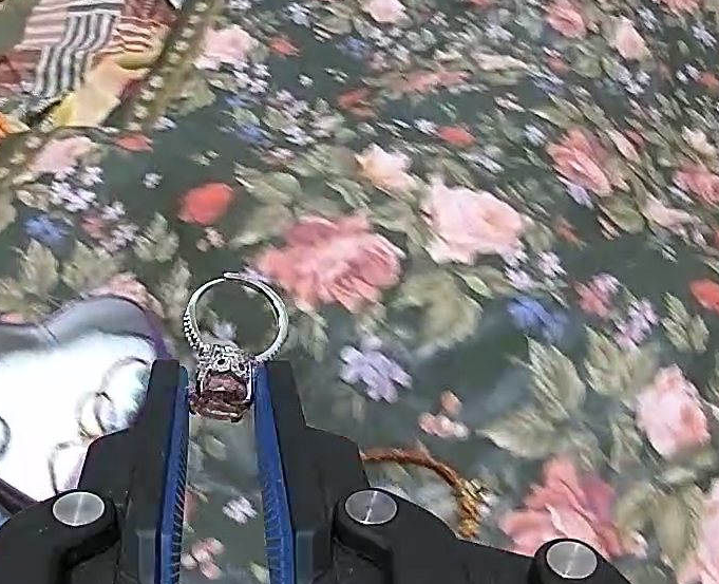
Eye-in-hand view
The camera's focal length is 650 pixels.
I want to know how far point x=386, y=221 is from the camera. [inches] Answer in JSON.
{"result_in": 12.4}
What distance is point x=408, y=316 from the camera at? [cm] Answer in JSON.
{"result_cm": 27.4}
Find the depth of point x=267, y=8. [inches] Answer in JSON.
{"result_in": 22.9}
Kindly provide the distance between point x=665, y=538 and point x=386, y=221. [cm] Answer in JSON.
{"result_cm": 19.3}
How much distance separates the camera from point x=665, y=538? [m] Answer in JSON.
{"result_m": 0.215}
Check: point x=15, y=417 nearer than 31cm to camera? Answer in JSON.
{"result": true}
